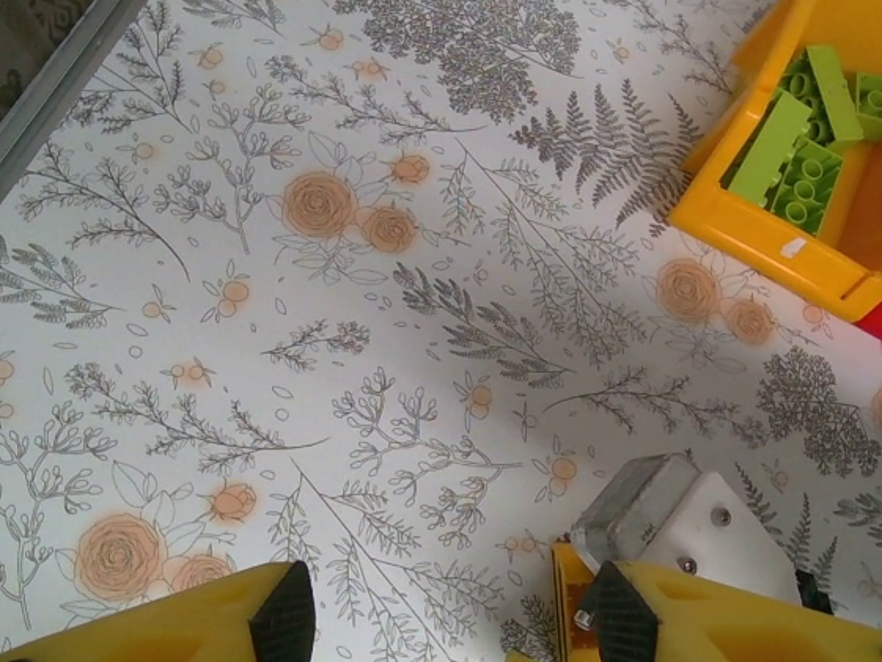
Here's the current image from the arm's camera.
To line the gripper up with the green brick near 786,121, it should move 18.2 cm right and 4.7 cm up.
The straight-line distance between the gripper tips and the yellow-orange bin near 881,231 is 36.0 cm.
Looking down the gripper's axis, the fingertips are behind the green brick near 786,121 by 28.3 cm.
